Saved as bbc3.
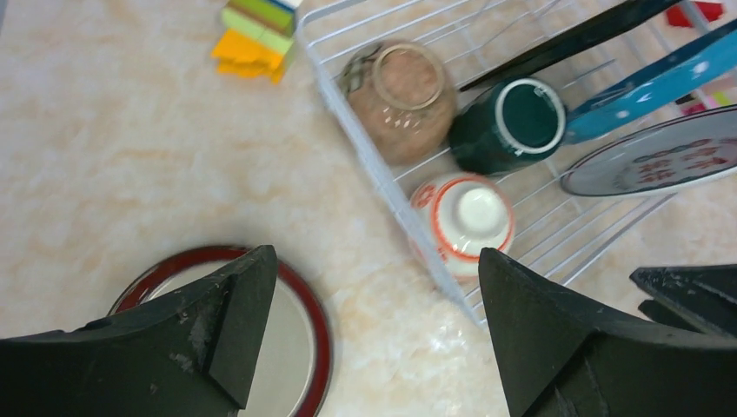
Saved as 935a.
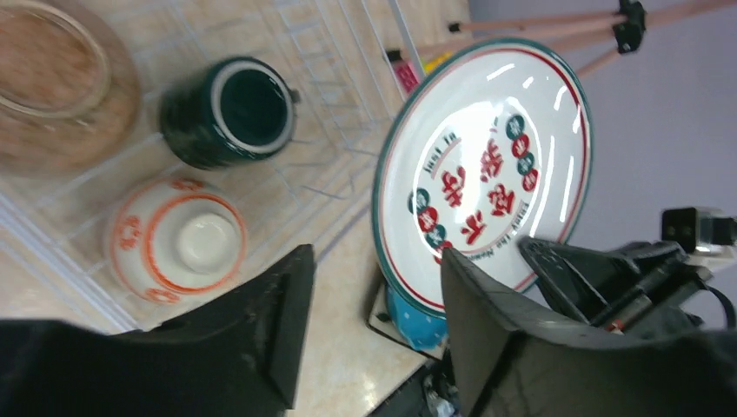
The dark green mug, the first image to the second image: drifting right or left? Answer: left
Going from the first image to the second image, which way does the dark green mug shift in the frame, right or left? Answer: left
